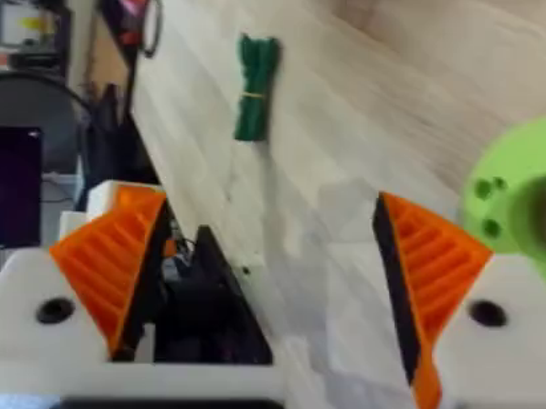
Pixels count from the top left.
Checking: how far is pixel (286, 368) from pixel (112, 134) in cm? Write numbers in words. Sixty-four centimetres.
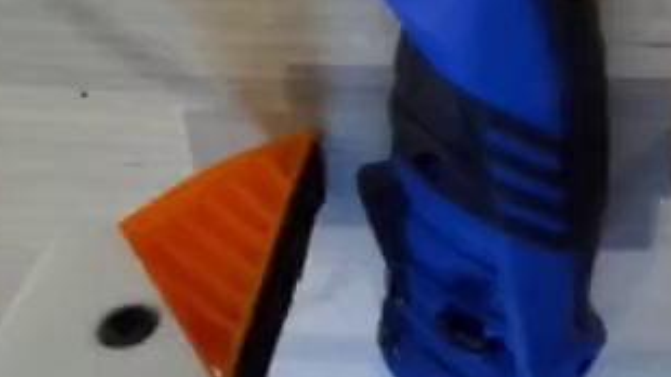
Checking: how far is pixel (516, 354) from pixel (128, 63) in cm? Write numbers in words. Twelve centimetres.
